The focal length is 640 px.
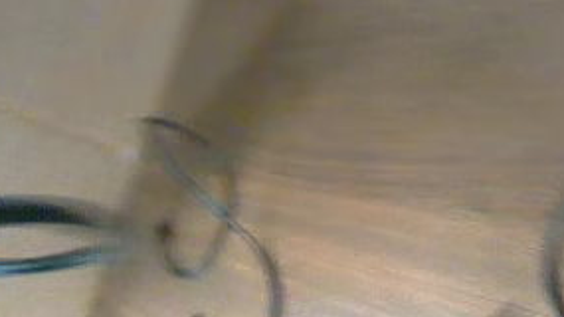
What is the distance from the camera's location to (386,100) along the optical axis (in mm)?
604

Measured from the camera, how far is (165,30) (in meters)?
1.03

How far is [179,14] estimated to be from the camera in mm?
1043

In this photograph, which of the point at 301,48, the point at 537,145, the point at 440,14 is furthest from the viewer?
the point at 301,48

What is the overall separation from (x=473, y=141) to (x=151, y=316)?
500 mm

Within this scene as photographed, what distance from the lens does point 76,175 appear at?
0.98 meters

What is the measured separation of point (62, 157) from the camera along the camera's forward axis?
964mm

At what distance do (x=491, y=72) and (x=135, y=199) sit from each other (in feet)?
2.03

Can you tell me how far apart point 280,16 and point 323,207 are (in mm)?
295

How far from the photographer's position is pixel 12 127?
3.049 feet

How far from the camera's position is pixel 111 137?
998 mm

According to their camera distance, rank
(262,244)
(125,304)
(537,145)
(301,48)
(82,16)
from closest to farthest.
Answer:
(537,145) < (262,244) < (301,48) < (125,304) < (82,16)

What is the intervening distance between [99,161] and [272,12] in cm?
35.5

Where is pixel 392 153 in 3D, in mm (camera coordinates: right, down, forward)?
(100, -4, 571)

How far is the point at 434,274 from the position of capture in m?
0.49

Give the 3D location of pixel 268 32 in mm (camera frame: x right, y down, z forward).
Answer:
(-15, -156, 828)

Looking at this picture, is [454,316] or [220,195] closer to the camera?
[454,316]

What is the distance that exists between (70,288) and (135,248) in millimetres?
140

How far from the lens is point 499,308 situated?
432 millimetres

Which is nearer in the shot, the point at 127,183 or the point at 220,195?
the point at 220,195

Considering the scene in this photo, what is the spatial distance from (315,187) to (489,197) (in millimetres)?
213

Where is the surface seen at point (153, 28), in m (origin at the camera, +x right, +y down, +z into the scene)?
(-0.192, -0.194, 1.021)

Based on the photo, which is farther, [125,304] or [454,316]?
[125,304]
